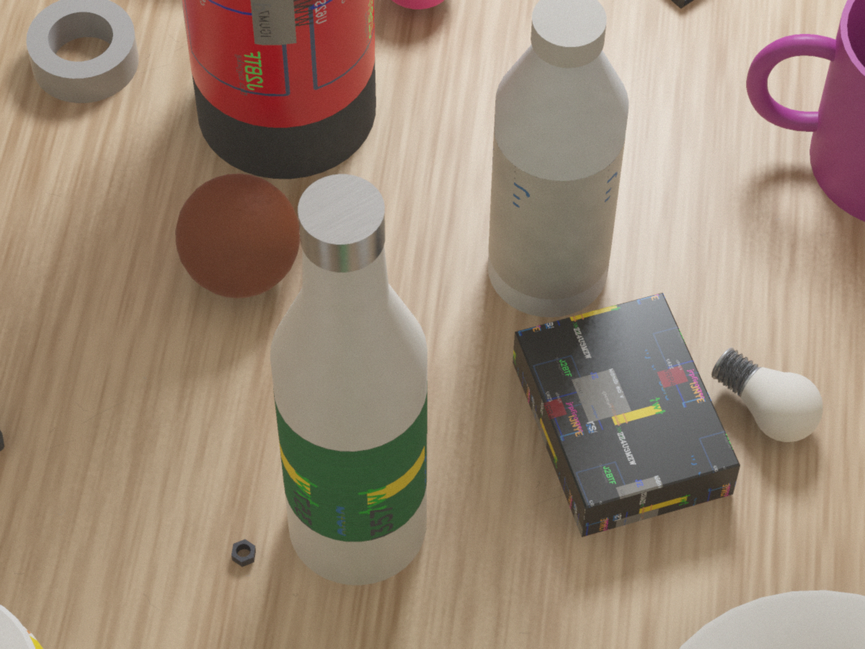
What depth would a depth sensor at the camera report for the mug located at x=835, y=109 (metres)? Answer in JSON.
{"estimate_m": 1.000}
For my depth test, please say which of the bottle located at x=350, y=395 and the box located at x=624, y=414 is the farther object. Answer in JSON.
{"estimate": "box"}
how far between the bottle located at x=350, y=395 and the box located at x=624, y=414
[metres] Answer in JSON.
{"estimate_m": 0.179}
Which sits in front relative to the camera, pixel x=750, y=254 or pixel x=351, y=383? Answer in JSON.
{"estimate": "pixel x=351, y=383"}
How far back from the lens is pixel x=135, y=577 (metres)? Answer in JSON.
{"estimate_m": 0.930}
